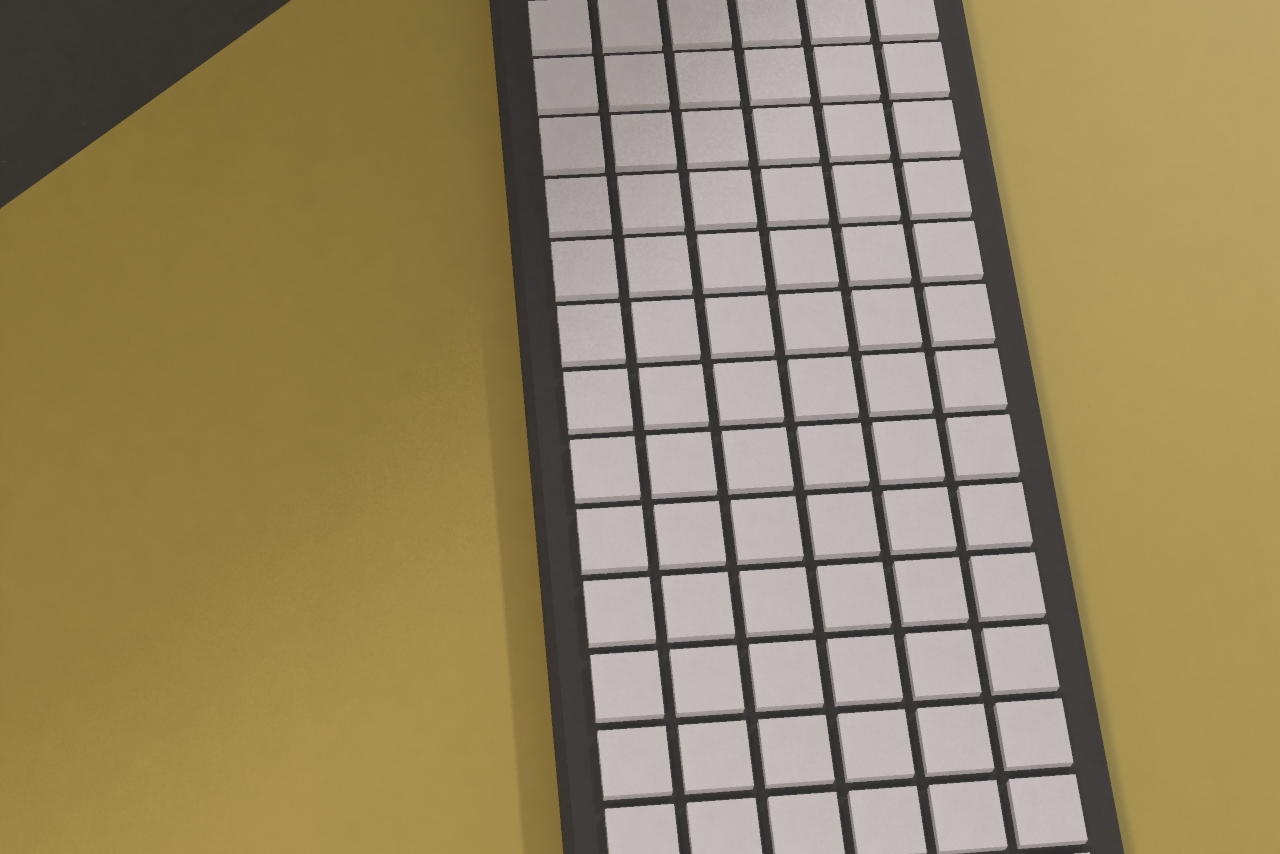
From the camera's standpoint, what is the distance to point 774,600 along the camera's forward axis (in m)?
0.600

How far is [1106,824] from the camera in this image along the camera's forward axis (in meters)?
0.584

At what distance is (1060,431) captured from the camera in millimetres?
646

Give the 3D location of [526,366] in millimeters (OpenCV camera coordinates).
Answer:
(-29, -15, 629)

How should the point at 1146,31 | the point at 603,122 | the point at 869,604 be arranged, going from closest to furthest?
the point at 869,604 → the point at 603,122 → the point at 1146,31

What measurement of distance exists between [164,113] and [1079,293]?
250 millimetres

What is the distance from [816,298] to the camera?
25.16 inches

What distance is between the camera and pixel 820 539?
0.608 metres

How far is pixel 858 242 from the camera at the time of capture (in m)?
0.648

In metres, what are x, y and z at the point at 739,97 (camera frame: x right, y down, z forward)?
(0.027, -0.088, 0.666)

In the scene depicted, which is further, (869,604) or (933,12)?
(933,12)

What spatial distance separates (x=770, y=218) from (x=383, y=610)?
0.144 m

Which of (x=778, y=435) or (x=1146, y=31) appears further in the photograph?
(x=1146, y=31)

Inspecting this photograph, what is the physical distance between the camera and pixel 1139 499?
2.094ft

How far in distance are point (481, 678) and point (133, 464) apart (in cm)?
10.4

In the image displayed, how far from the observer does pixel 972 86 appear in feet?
2.218

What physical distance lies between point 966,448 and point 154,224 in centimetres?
22.0

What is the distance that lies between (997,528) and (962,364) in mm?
46

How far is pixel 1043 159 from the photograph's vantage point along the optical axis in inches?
26.91

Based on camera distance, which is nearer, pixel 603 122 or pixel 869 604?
pixel 869 604

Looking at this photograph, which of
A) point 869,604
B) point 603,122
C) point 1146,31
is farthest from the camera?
point 1146,31

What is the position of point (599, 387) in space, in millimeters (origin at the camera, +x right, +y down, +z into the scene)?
(-10, -10, 623)

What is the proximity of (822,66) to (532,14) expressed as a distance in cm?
7.9
